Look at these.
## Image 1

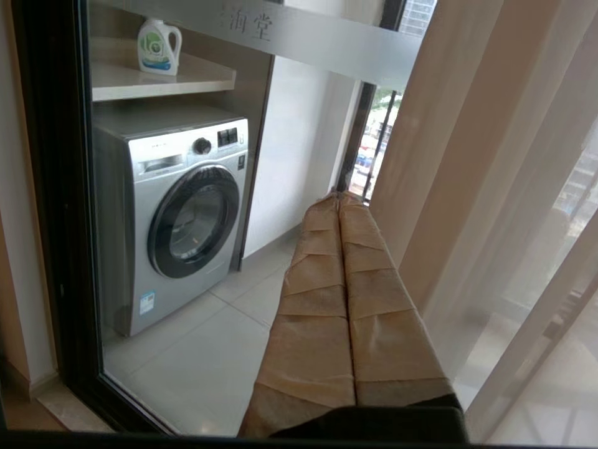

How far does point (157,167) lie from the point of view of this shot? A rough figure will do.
51 in.
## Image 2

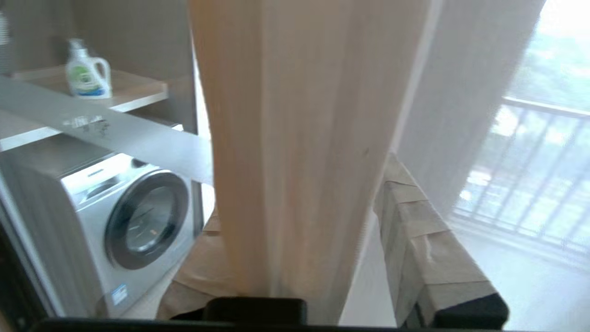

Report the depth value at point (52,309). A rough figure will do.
38 in.
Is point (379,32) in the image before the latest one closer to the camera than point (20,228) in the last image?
Yes.
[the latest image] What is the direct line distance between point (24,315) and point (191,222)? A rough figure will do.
30 in.
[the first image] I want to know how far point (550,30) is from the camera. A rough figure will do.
15 in.
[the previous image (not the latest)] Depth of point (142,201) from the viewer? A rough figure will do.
51 in.
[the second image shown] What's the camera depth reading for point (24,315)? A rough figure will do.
38 in.
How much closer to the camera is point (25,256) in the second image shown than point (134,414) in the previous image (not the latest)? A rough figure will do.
15 in.
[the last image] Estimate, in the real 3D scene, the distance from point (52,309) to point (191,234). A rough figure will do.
30 in.
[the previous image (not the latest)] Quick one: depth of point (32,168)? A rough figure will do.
39 in.
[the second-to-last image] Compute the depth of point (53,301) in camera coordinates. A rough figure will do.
46 in.
